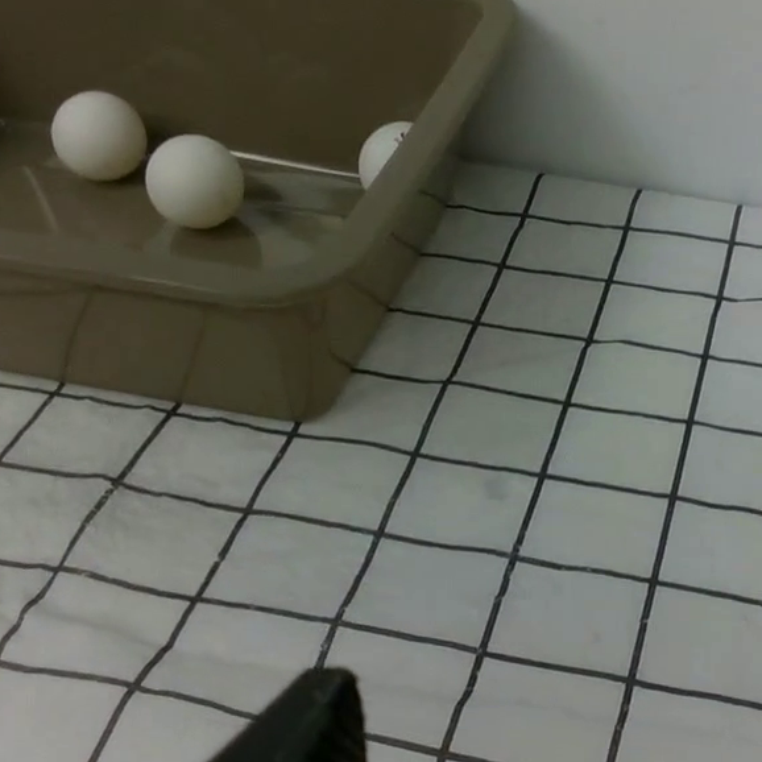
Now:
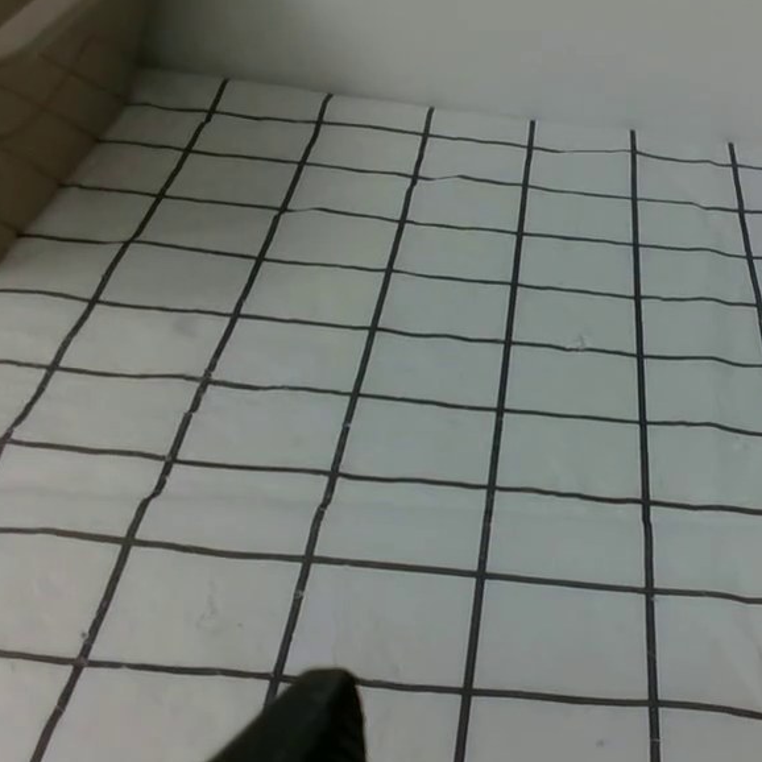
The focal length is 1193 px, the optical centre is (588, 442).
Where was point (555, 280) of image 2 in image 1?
out of view
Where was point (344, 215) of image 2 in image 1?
[648, 349]
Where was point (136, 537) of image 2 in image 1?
[450, 749]
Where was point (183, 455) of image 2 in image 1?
[493, 648]
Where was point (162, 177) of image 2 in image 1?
[478, 299]
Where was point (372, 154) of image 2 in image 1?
[677, 269]
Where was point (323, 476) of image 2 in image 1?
[621, 684]
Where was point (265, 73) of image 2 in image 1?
[577, 167]
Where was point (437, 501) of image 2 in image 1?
[730, 725]
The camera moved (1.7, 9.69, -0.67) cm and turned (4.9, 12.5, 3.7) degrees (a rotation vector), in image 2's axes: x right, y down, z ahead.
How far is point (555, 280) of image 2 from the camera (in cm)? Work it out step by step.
Same point in image 1: out of view, so can't triangulate
Depth: about 46.2 cm
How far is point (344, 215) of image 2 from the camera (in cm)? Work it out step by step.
Same point in image 1: (648, 349)
Lens distortion: small
Corrected for the turn = (648, 349) rotated by (-4.9, -12.5, -3.7) degrees = (383, 456)
Parallax in y = 456 - 215 = 241 px
Pixels from centre = 456 - 442 = 14 px
Depth = (focal length * move down - pixels from centre * move ahead) / parallax = (1193 * 9.69 - 14 * (-0.67)) / 241 = (11560.17 - (-9.38)) / 241 = 11569.55 / 241 = 48.0 cm
